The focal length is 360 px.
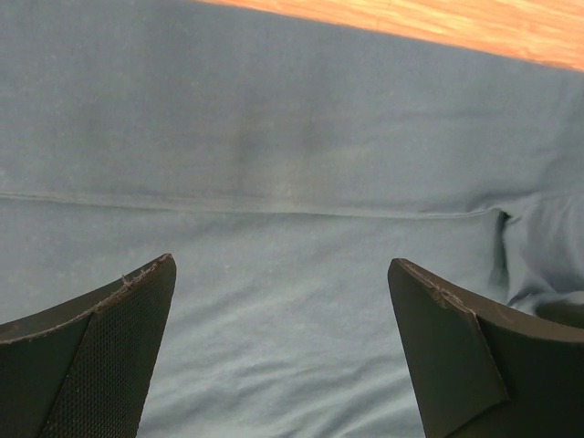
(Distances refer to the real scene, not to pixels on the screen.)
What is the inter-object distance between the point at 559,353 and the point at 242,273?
0.718ft

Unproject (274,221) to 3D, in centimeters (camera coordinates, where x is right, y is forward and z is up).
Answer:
(-1.3, 25.5, 0.0)

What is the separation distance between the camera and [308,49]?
0.753 feet

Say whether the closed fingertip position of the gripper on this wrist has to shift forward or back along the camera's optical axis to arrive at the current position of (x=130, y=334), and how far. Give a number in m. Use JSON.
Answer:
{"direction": "back", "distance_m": 0.044}

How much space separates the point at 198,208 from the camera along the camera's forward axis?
24.4 cm

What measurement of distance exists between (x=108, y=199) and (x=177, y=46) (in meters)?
0.11

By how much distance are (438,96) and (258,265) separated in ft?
0.58

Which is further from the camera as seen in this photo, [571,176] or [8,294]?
[571,176]

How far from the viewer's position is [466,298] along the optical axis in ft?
0.32

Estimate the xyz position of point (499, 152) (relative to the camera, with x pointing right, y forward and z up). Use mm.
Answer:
(157, 271, 52)

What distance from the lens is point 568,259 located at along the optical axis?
309 millimetres

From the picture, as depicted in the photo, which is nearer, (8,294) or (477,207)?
(8,294)

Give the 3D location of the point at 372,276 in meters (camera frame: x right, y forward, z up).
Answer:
(0.062, 0.280, -0.044)

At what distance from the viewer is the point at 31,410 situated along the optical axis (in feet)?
0.21

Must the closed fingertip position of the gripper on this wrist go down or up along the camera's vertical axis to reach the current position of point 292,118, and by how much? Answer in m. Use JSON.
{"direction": "up", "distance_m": 0.087}

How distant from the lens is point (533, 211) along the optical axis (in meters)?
0.29

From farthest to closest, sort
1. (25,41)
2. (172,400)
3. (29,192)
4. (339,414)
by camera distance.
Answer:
(339,414) → (172,400) → (29,192) → (25,41)

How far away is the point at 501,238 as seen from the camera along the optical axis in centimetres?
29.2

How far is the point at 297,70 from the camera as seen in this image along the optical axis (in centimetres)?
23.1

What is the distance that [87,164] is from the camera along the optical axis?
22.4 cm

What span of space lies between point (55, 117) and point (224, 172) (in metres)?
0.11

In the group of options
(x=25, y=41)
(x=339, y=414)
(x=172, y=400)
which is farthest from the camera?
(x=339, y=414)

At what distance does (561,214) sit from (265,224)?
0.811 ft

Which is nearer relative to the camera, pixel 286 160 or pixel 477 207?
pixel 286 160

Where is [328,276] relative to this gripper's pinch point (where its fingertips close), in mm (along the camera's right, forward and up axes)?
(31, 124, -24)

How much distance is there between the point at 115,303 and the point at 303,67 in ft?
0.62

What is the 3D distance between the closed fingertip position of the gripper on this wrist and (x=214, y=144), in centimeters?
11.9
